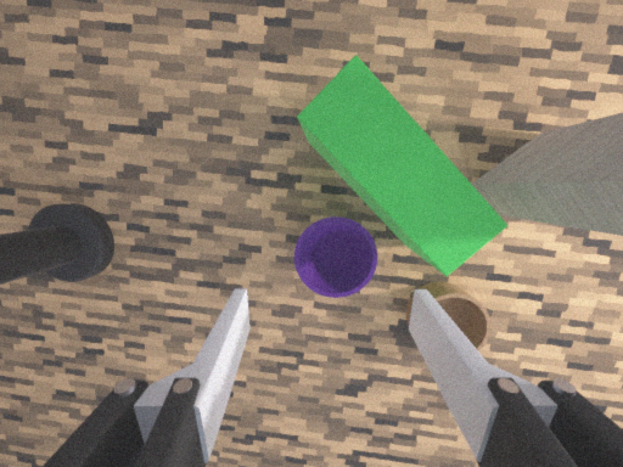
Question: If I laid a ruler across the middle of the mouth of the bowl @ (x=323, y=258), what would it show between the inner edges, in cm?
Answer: 7 cm

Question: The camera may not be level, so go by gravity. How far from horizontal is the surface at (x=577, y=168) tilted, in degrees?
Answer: 90 degrees

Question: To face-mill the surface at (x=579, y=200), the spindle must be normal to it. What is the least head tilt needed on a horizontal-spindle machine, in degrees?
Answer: 0 degrees

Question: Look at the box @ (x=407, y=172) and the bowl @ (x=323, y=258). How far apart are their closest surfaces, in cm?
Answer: 2 cm

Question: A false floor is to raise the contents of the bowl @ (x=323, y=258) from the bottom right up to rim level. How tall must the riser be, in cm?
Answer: 3 cm

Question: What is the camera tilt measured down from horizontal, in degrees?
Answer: 80 degrees

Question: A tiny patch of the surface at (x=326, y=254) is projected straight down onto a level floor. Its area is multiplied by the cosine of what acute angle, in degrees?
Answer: 0 degrees

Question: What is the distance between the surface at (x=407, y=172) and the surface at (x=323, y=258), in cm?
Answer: 15 cm

